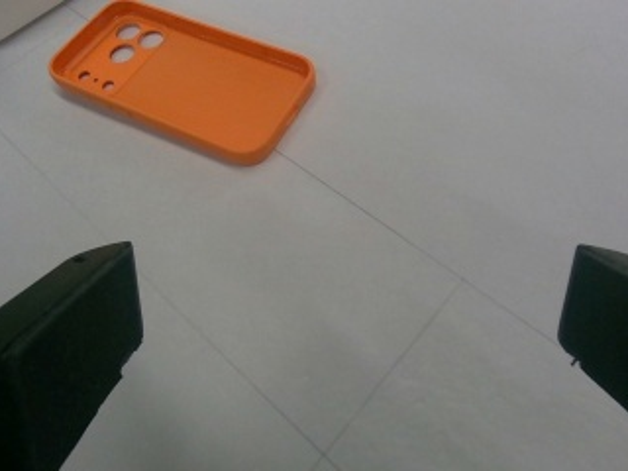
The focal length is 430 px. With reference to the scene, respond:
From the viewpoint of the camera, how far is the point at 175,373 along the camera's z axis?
0.181m

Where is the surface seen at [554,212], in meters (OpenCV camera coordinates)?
(0.111, -0.010, 0.198)

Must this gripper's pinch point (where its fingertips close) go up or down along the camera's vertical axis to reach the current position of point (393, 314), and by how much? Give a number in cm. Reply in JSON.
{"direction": "down", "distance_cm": 2.8}

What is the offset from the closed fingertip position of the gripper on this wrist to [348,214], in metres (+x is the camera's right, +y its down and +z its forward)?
(0.009, -0.016, 0.094)

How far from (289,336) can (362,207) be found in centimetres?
7.1

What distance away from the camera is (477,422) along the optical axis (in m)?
0.163

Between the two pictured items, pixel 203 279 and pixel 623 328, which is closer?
pixel 623 328

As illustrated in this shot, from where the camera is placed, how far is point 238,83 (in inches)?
9.79

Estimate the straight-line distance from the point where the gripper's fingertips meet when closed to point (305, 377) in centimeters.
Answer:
8.3

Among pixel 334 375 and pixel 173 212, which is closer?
pixel 334 375

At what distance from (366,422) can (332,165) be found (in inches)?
4.81

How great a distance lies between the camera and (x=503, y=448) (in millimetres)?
159

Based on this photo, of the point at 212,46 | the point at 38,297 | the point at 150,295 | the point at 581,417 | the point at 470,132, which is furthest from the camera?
the point at 212,46

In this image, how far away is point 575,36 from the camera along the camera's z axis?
246 mm

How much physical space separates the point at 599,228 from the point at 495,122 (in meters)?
0.072

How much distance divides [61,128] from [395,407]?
0.236 meters

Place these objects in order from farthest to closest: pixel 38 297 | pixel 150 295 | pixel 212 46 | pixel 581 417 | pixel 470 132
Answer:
1. pixel 212 46
2. pixel 470 132
3. pixel 150 295
4. pixel 581 417
5. pixel 38 297

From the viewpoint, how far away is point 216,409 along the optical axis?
17.3cm

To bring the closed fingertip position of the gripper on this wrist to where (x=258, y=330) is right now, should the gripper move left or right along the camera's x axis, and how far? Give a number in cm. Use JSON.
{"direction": "left", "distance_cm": 3.2}

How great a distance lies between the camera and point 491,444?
0.523 ft

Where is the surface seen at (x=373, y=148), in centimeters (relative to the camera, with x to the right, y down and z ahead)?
(3.1, -4.6, 22.3)

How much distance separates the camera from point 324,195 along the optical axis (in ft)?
0.698

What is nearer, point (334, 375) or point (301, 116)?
point (334, 375)

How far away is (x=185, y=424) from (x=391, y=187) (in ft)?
0.462

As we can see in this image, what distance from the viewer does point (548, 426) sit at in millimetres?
160

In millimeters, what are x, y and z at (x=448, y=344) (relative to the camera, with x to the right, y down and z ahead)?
(56, 45, 177)

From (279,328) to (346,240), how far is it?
0.168 ft
